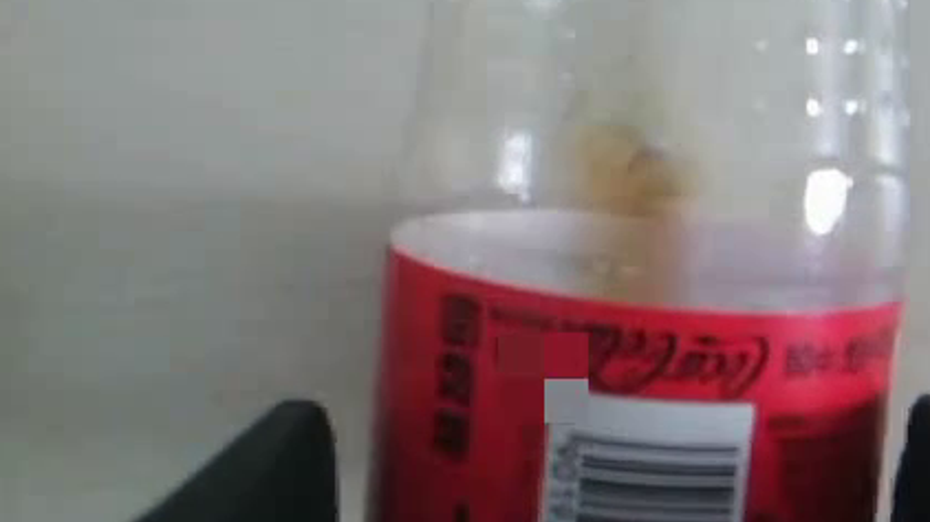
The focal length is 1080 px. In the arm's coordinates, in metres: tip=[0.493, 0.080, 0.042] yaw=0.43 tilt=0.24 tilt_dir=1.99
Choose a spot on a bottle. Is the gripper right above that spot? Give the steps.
Bottle: pixel (644, 296)
Spot straight below the gripper: (620, 473)
Gap right in the image ≈ 0.002 m
Gap up in the image ≈ 0.024 m
Image right, in the arm's axes = (cos(yaw), sin(yaw)) = (cos(0.43), sin(0.43)) = (0.909, 0.417)
Image up, in the arm's axes = (-sin(yaw), cos(yaw)) = (-0.417, 0.909)
Move = gap right × image right + gap up × image up = 0.002 × (0.909, 0.417) + 0.024 × (-0.417, 0.909) = (-0.008, 0.023) m
New position = tip + move = (0.493, 0.080) + (-0.008, 0.023) = (0.485, 0.103) m
Length of the move = √((-0.008)² + 0.023²) = 0.024 m
Lined up (within 0.02 m)? 0.024 ≥ 0.02, so no
